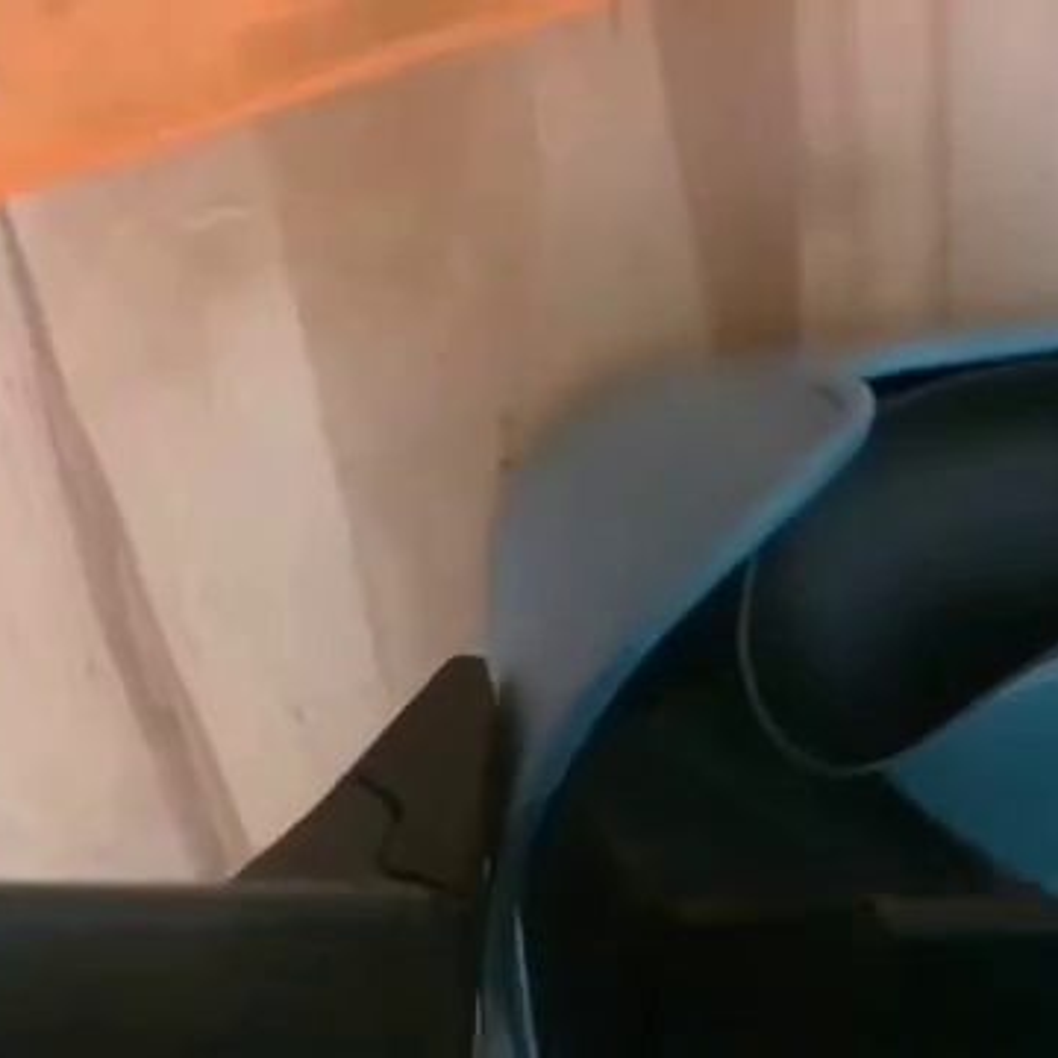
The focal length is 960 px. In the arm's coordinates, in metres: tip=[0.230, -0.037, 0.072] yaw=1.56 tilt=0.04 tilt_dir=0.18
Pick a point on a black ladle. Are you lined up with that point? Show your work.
Black ladle: pixel (974, 574)
Where the gripper would land: (473, 456)
Gap right in the picture ≈ 0.083 m
Gap up in the picture ≈ -0.007 m
Picture right, in the arm's axes = (cos(yaw), sin(yaw)) = (cos(1.56), sin(1.56)) = (0.011, 1.000)
Picture up, in the arm's axes = (-sin(yaw), cos(yaw)) = (-1.000, 0.011)
Move = gap right · picture right + gap up · picture up = 0.083 · (0.011, 1.000) + (-0.007) · (-1.000, 0.011) = (0.008, 0.083) m
Target = tip + move = (0.230, -0.037) + (0.008, 0.083) = (0.238, 0.046) m
Distance to move = √(0.008² + 0.083²) = 0.083 m
Lined up (within 0.02 m)? 0.083 ≥ 0.02, so no
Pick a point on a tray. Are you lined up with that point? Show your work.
Tray: pixel (77, 86)
Where the gripper would land: (473, 456)
Gap right in the picture ≈ -0.069 m
Gap up in the picture ≈ 0.067 m
Picture right, in the arm's axes = (cos(yaw), sin(yaw)) = (cos(1.56), sin(1.56)) = (0.011, 1.000)
Picture up, in the arm's axes = (-sin(yaw), cos(yaw)) = (-1.000, 0.011)
Move = gap right · picture right + gap up · picture up = -0.069 · (0.011, 1.000) + 0.067 · (-1.000, 0.011) = (-0.068, -0.068) m
Target = tip + move = (0.230, -0.037) + (-0.068, -0.068) = (0.162, -0.105) m
Distance to move = √((-0.068)² + (-0.068)²) = 0.096 m
Lined up (within 0.02 m)? 0.096 ≥ 0.02, so no
